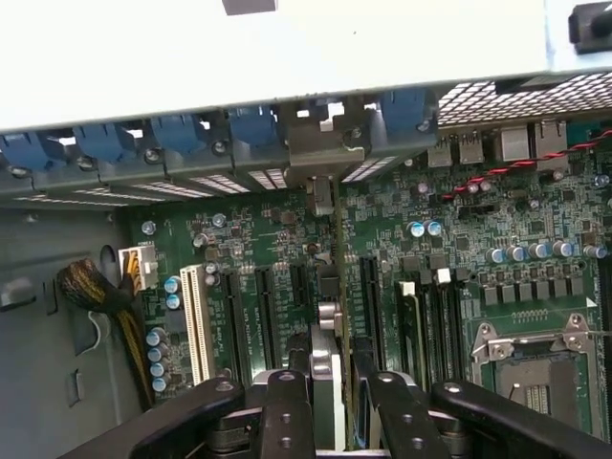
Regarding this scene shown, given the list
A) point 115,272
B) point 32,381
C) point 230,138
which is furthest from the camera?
point 115,272

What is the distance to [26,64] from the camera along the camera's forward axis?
0.231 feet

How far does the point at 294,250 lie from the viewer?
222mm

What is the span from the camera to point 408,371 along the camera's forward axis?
0.730 ft

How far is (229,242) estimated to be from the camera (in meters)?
0.221

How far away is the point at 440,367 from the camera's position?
0.224 metres

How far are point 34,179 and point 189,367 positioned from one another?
14.7cm

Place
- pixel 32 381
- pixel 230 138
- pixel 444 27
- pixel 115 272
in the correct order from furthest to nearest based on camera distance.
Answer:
pixel 115 272
pixel 32 381
pixel 230 138
pixel 444 27

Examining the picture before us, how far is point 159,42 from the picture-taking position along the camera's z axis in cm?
7.1

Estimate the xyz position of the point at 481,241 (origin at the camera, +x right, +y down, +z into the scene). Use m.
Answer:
(0.105, 0.004, 0.223)

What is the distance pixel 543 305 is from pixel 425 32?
0.694ft

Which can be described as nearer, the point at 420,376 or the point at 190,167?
the point at 190,167

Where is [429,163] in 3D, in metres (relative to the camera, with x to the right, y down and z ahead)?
(0.068, -0.038, 0.206)

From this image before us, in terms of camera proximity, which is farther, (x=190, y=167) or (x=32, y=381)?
(x=32, y=381)

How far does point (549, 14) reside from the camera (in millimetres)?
72

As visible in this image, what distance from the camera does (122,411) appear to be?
20.1 centimetres

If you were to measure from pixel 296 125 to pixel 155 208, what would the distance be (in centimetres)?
13.8

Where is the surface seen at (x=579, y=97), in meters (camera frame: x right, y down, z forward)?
(0.117, -0.058, 0.158)

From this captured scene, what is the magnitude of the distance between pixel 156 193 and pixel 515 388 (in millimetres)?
230

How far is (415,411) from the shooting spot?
0.295 feet

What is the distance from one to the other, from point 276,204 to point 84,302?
0.110 meters

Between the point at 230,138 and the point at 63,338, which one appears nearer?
the point at 230,138

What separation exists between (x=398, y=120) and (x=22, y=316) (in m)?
0.151
